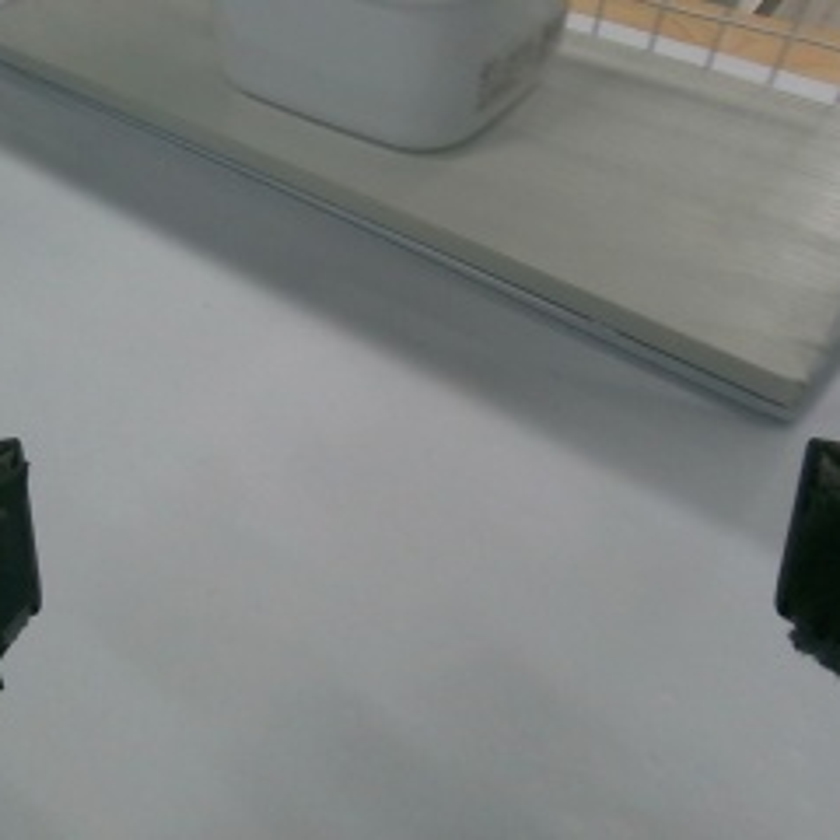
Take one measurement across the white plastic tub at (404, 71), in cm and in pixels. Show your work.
Physical size: about 11.8 cm
Opposite edges: (229, 75), (537, 75)
Apparent size = 537 - 229 = 308 px
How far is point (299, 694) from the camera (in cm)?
17.1
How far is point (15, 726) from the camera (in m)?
0.169
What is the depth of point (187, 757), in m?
0.164
